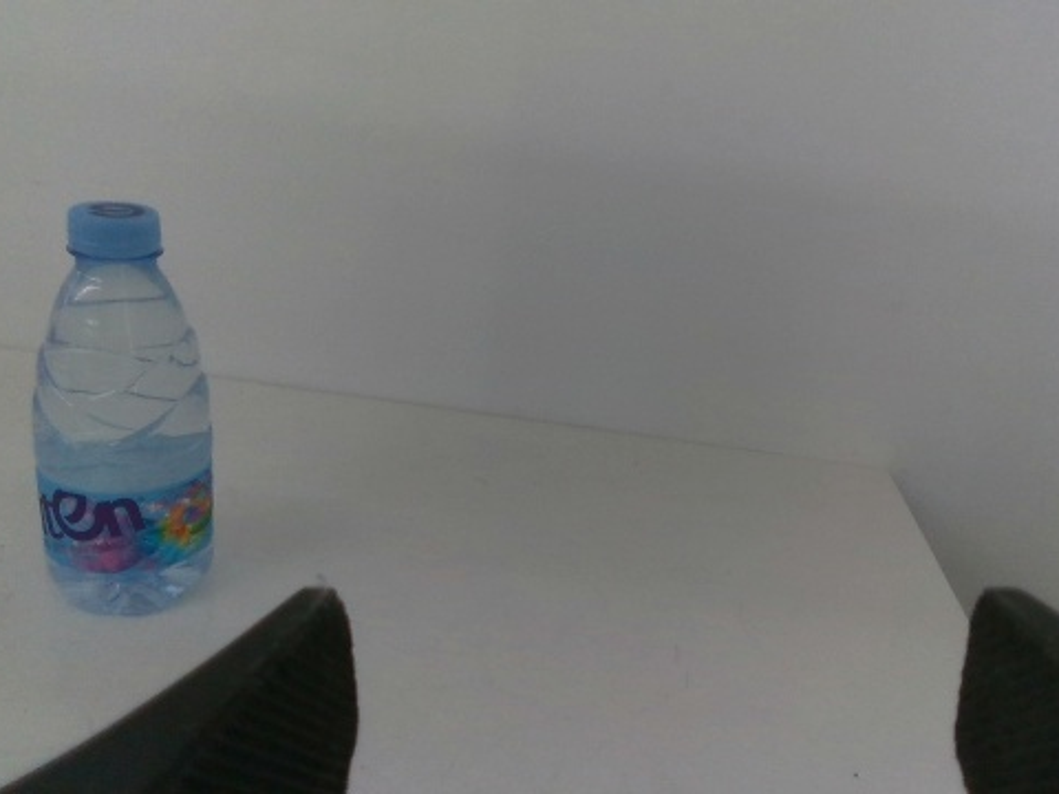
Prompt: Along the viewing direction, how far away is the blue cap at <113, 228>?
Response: 36.7 cm

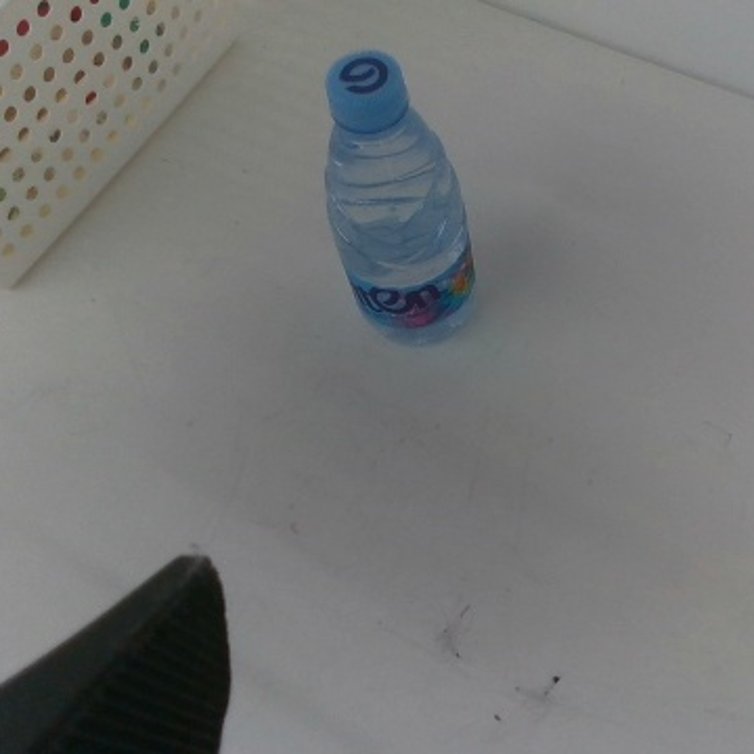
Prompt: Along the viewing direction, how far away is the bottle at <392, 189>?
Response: 41.7 cm

